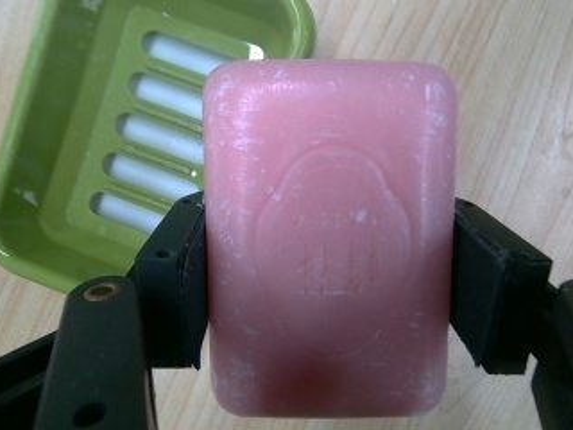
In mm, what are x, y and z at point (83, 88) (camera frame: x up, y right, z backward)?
(49, -79, -150)

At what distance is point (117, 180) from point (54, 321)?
0.246ft

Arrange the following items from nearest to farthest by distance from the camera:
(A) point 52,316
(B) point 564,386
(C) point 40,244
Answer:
1. (B) point 564,386
2. (C) point 40,244
3. (A) point 52,316

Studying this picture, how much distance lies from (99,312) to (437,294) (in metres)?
0.060

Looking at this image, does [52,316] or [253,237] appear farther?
[52,316]

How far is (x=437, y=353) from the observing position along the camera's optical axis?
7.7 centimetres

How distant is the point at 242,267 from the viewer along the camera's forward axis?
0.069 m

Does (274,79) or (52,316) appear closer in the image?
(274,79)

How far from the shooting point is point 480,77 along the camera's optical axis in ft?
0.519

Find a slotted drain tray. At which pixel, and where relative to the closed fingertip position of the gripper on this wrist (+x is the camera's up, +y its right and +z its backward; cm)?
(92, 153), offset (2.7, -8.8, -4.5)

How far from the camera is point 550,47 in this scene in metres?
0.155

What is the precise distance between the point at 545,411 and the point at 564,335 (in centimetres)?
1.5

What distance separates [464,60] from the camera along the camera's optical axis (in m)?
0.158

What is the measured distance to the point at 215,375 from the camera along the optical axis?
0.244 ft

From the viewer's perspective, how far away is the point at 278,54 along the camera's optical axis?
14.8cm

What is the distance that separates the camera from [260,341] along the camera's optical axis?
2.80 inches

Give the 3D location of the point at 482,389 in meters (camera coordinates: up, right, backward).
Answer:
(-0.077, 0.086, -0.171)

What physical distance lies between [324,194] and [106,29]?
12.9 cm
